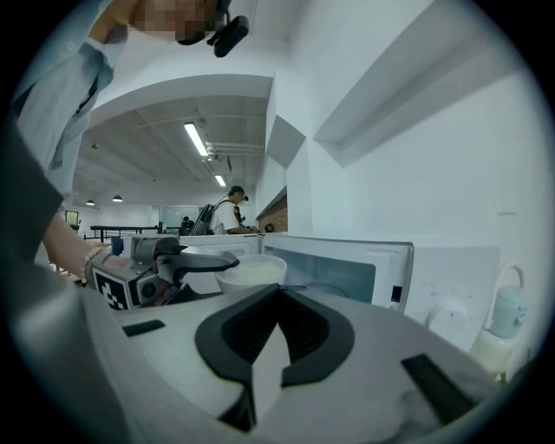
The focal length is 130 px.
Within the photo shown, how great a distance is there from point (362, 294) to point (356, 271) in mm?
78

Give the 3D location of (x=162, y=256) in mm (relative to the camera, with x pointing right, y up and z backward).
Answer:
(-151, -47, -134)

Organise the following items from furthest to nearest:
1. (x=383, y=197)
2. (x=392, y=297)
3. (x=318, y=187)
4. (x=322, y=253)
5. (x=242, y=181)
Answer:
(x=242, y=181), (x=318, y=187), (x=383, y=197), (x=322, y=253), (x=392, y=297)

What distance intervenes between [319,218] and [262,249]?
300mm

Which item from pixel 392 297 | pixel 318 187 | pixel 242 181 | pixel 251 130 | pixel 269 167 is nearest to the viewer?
pixel 392 297

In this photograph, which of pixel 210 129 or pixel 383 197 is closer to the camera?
pixel 383 197

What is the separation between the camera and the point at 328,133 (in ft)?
1.701

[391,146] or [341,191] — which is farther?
[341,191]

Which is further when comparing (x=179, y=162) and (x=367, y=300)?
(x=179, y=162)

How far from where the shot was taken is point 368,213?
458 millimetres

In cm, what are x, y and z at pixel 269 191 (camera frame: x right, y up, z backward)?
(-15.2, 44.2, -197.4)

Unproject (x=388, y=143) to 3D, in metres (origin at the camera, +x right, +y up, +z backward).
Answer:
(0.375, 0.262, -0.332)

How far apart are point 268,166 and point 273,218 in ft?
2.860

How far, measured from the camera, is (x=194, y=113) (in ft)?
5.644

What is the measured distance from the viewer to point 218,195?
447.7 centimetres

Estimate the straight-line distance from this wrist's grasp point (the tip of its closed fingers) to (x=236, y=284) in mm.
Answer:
48

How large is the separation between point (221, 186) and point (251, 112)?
3194mm

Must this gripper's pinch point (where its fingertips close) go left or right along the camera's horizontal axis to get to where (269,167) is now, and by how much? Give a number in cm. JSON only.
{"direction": "left", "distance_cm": 14.7}

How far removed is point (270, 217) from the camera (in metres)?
2.472

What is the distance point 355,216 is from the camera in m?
0.528

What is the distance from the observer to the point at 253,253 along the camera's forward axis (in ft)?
1.131

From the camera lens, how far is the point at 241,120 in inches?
78.93

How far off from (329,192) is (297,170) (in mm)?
253

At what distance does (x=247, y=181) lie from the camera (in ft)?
14.717

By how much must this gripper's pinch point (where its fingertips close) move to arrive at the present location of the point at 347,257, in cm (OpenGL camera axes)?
(10.6, -0.1, -6.9)

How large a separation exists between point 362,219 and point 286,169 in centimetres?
63.3

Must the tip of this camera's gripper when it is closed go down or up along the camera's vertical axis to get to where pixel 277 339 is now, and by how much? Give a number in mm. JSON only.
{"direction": "down", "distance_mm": 229}
